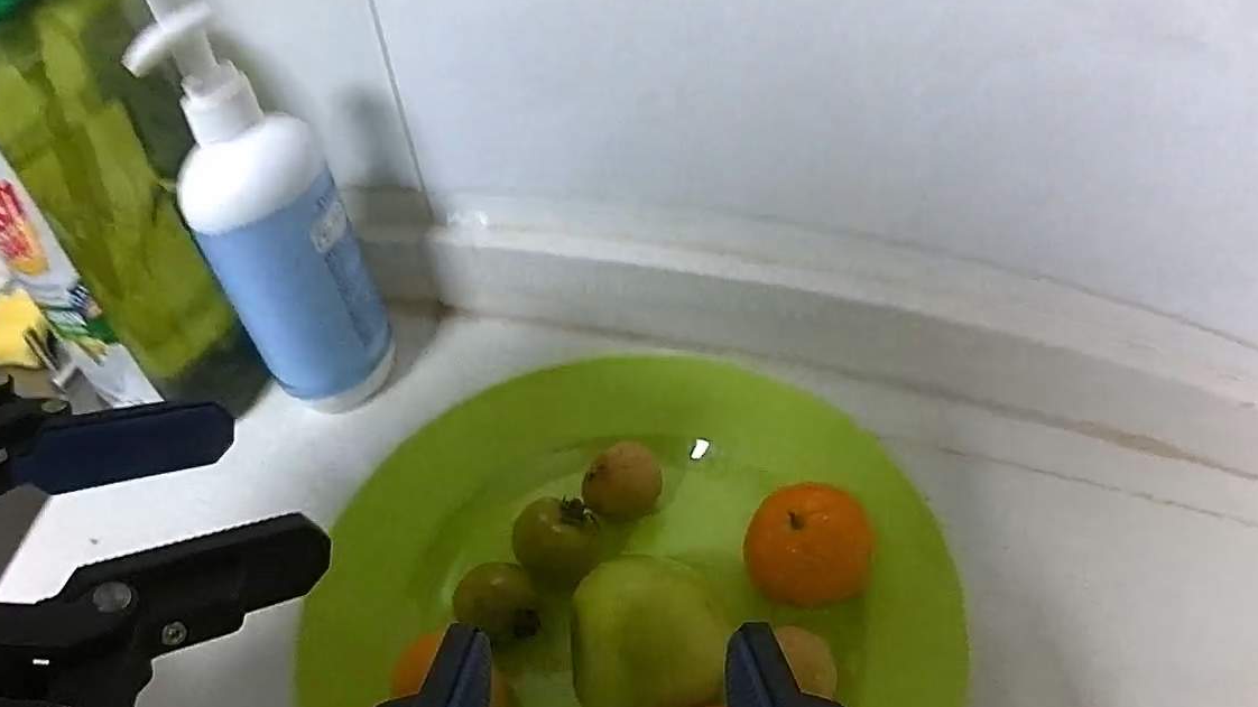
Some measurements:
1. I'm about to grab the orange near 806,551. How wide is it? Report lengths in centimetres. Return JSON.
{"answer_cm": 4.1}
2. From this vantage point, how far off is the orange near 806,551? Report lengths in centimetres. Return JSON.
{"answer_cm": 19.9}
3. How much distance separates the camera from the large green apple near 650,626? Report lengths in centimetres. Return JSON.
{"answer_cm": 17.8}
